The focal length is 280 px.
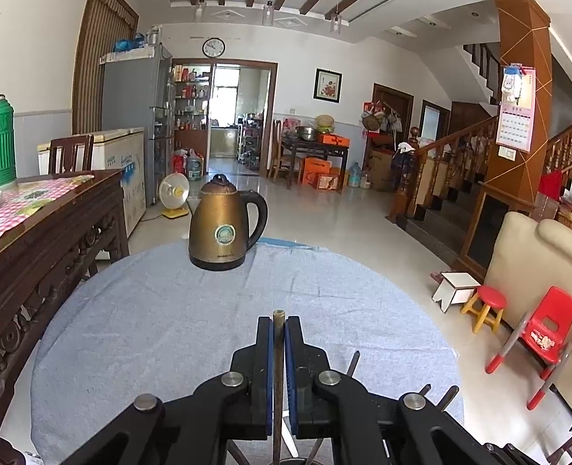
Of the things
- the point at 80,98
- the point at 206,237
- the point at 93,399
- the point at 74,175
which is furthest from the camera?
the point at 80,98

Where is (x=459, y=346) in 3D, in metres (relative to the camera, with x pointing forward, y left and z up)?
(1.316, -1.053, -0.657)

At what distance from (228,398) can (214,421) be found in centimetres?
1.1

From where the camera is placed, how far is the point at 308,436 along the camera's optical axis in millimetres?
64

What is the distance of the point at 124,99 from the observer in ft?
7.464

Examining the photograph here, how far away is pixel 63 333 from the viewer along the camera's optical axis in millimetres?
383

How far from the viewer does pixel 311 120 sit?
455.0 centimetres

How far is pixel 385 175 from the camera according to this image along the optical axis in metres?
4.786

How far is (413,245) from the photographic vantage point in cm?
269.4

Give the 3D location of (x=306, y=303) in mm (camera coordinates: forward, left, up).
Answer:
(602, -46, -159)

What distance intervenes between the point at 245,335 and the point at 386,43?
559.5 centimetres

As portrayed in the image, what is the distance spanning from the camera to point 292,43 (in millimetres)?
3904

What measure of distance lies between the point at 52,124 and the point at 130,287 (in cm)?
194.1

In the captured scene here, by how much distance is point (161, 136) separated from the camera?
2873 mm

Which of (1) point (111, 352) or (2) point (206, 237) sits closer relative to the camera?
(1) point (111, 352)

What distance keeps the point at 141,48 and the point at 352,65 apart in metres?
3.590

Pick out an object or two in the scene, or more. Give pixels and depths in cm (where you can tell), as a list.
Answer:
- carved wooden sideboard (27, 260)
- thin dark chopstick (277, 440)
- grey-blue cloth (184, 314): 51.4 cm
- bronze kettle (225, 233): 65.8 cm

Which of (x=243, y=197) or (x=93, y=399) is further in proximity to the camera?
(x=243, y=197)
